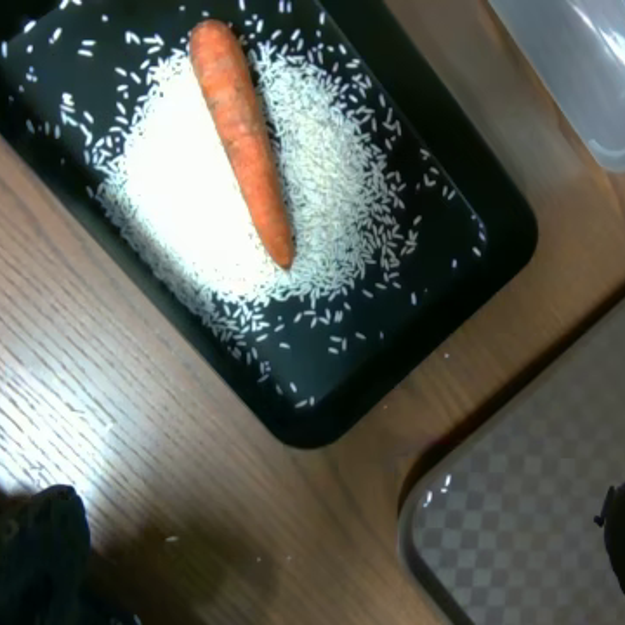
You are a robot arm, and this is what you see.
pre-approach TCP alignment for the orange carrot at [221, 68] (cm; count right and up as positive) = -6.1, +5.9
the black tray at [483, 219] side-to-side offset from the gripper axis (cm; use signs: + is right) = +8.5
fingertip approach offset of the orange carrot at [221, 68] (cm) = 23.4
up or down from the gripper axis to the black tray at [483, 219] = down
